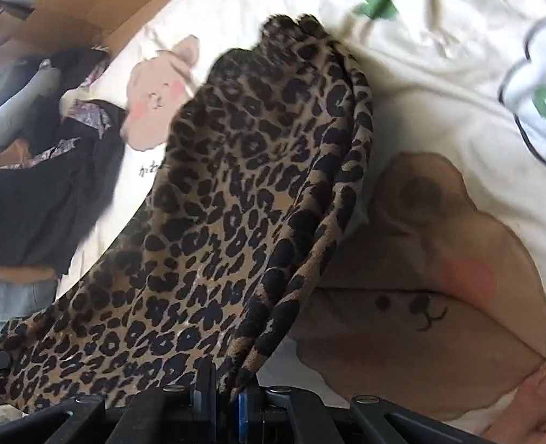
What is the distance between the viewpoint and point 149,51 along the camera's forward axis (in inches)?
24.45

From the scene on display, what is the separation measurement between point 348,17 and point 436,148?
6.41 inches

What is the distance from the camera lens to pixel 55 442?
0.190 ft

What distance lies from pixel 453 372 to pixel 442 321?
35 millimetres

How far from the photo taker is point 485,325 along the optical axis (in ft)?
0.74

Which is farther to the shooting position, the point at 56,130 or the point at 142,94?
the point at 56,130

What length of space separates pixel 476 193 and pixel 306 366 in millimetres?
189

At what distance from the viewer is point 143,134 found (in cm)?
58.0

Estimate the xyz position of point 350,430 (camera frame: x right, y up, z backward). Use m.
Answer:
(0.018, -0.044, -0.077)

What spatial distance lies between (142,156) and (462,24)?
0.46 metres

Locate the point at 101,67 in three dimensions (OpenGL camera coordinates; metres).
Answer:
(-0.378, 0.366, -0.816)

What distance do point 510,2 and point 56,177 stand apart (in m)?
0.77

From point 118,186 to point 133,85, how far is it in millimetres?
185

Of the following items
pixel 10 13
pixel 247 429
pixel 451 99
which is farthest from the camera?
pixel 10 13

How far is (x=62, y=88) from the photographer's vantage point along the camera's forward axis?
0.83 meters

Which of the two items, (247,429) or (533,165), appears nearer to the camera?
(247,429)

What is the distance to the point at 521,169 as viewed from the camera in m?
0.23

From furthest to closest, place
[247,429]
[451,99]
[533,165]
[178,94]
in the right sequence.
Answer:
[178,94] → [451,99] → [533,165] → [247,429]

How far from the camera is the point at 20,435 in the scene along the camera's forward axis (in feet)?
0.20

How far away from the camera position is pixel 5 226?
2.364 ft

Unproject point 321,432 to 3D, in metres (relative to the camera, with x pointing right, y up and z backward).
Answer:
(0.010, -0.041, -0.071)

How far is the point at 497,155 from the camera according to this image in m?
0.24

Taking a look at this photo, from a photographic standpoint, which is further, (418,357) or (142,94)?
(142,94)
